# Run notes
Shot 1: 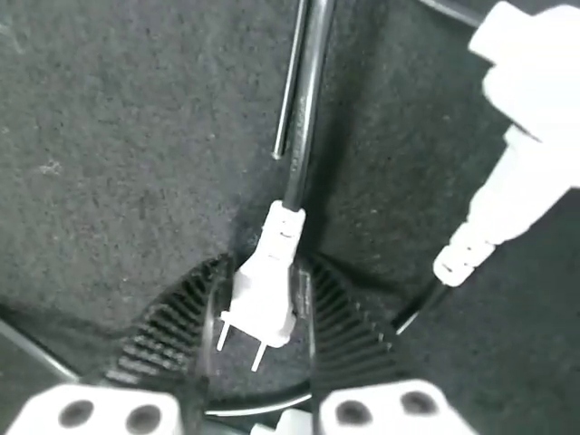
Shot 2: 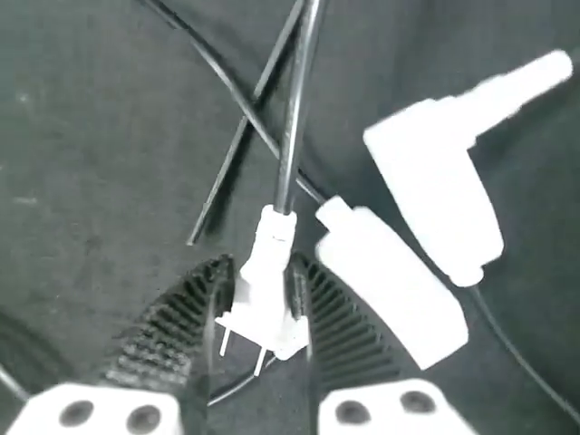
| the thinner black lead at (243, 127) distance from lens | 149 millimeters |
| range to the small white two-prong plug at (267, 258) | 119 millimeters |
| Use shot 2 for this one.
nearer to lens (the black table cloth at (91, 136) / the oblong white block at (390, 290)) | the oblong white block |
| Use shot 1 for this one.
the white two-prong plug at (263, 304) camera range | 116 millimeters |
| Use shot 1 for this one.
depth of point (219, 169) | 112 millimeters |
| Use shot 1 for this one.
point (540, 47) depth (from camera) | 72 millimeters |
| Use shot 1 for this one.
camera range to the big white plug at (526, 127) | 76 millimeters |
